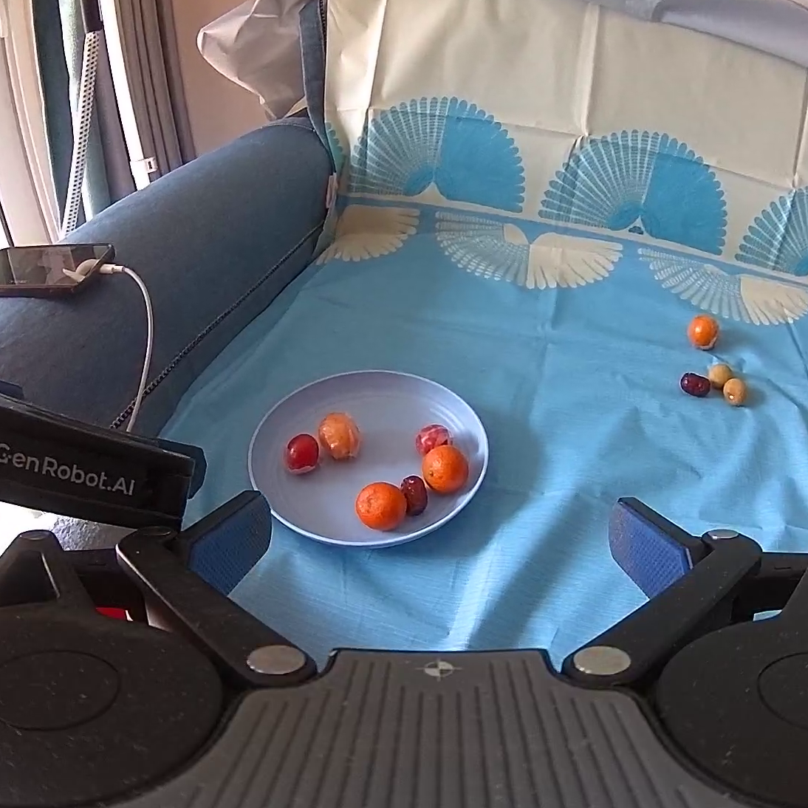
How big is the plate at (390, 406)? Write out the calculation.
True span ~ 19.7 cm
Edges: (247, 459), (487, 459)
Span in the image = 487 - 247 = 240 px
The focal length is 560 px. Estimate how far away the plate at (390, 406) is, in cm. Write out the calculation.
Distance = focal length * true span / span in the image = 560 * 19.7 / 240 = 46.0 cm
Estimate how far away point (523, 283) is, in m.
0.693
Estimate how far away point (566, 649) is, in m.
0.328
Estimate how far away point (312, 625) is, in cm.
34.4
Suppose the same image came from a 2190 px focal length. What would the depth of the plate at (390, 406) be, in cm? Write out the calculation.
Distance = focal length * true span / span in the image = 2190 * 19.7 / 240 = 179.8 cm
